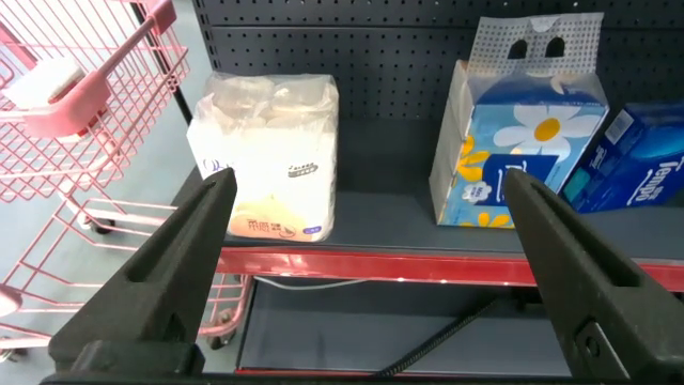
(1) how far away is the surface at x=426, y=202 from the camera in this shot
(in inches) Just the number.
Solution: 20.9
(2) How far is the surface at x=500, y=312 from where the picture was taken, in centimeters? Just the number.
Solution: 86.2
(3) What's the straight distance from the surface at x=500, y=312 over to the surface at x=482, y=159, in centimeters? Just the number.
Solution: 61.5
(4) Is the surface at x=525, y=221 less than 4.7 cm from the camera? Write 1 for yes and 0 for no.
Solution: 0
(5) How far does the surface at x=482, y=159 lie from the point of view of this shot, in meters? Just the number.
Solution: 0.399
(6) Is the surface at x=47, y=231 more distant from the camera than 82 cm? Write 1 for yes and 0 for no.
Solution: 1
